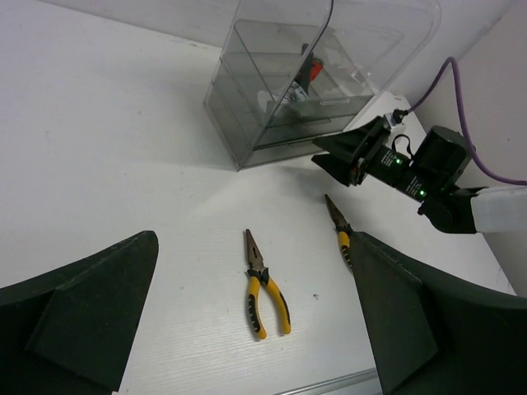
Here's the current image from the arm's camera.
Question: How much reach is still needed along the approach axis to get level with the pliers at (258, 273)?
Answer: 13.1 cm

